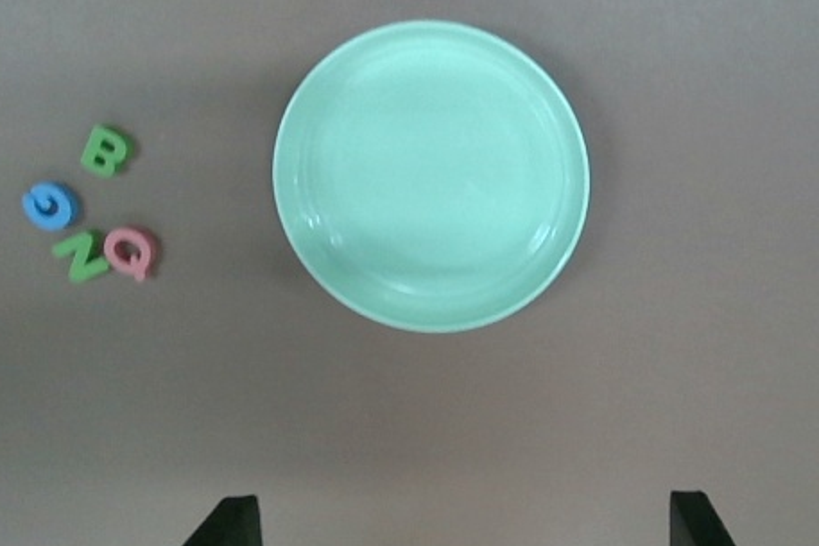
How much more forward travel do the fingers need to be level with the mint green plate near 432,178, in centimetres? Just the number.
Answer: 30.2
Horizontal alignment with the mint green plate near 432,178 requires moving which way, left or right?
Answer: left
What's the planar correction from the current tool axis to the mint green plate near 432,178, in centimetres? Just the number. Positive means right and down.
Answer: [-3.8, -7.5]
